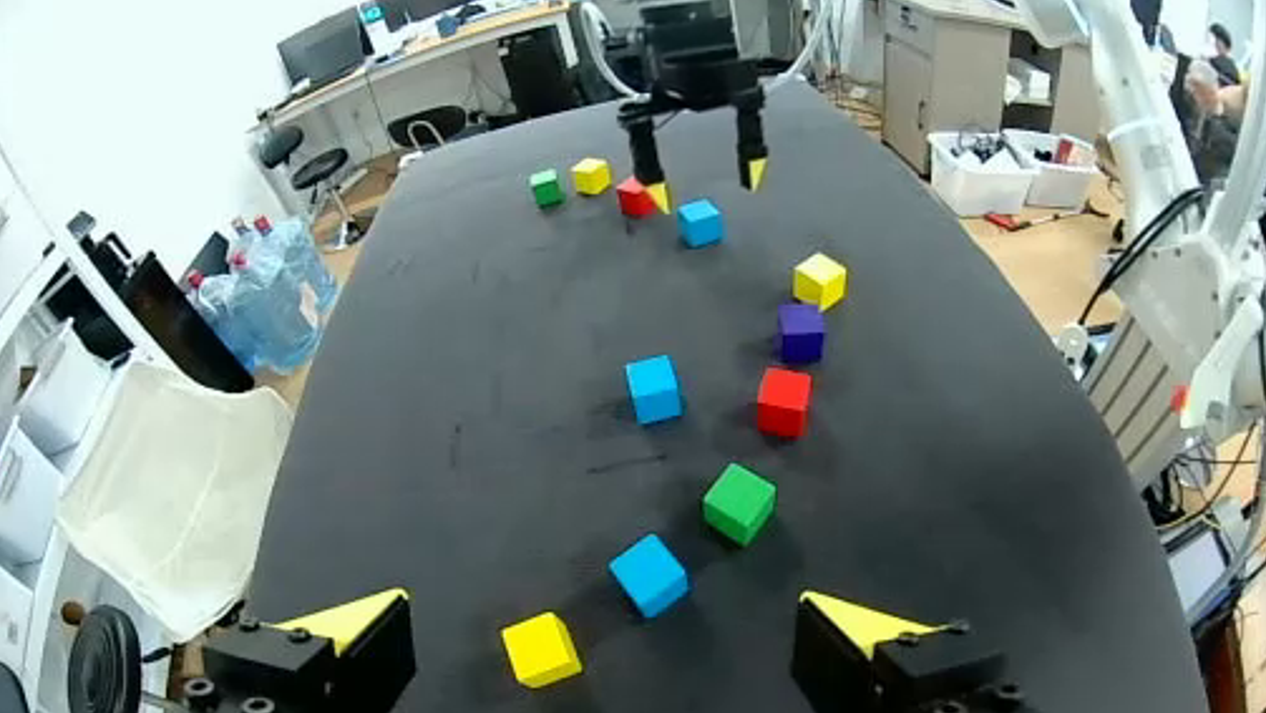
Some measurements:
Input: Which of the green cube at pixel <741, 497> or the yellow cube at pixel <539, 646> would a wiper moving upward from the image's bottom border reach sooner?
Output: The yellow cube
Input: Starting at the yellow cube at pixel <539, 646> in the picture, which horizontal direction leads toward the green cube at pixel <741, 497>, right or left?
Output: Right
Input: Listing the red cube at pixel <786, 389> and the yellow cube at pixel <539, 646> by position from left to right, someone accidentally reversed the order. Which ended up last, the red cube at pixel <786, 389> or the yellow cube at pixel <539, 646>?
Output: The yellow cube
